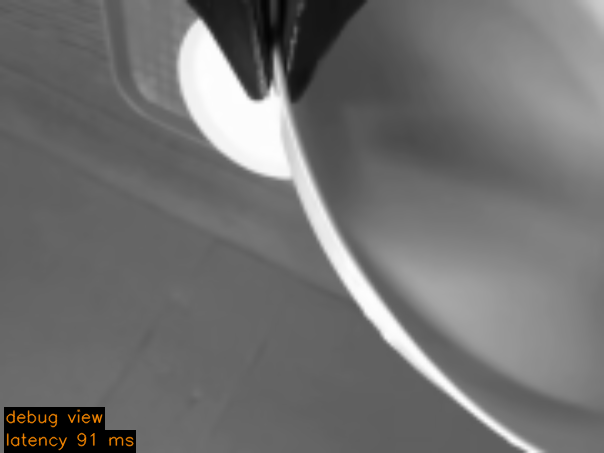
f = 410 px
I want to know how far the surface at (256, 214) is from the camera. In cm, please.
The camera is 57.4 cm from the surface at (256, 214).
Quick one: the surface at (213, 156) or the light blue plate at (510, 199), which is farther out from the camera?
The surface at (213, 156) is further.
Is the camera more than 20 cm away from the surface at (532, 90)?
No
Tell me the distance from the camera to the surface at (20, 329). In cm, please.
Somewhere near 51.8 cm.
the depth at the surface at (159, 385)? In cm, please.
It's 51.5 cm away.
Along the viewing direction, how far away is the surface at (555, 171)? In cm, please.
Roughly 14.0 cm from the viewpoint.
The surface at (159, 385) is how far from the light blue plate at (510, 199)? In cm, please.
roughly 50.6 cm
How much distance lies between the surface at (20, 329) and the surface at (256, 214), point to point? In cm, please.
35.1 cm or so.
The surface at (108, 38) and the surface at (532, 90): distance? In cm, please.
The distance is about 43.7 cm.
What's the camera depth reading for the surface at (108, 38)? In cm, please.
Close to 43.0 cm.
